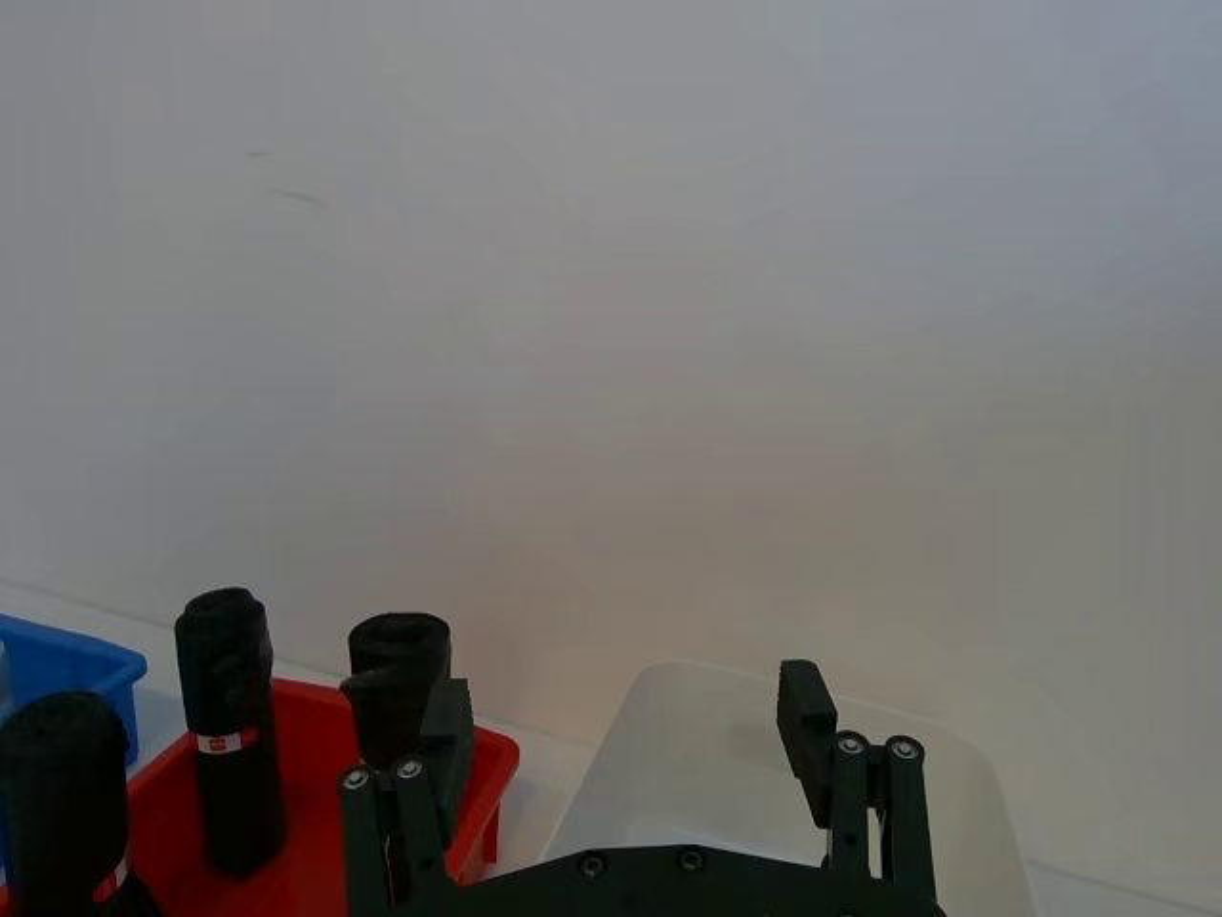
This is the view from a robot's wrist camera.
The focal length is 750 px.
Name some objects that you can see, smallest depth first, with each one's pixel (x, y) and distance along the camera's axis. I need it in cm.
- black bottle: [63, 799], 27.0 cm
- black bottle: [224, 646], 35.7 cm
- white plastic bin: [692, 751], 44.3 cm
- red plastic bin: [316, 736], 44.9 cm
- blue plastic bin: [42, 660], 46.7 cm

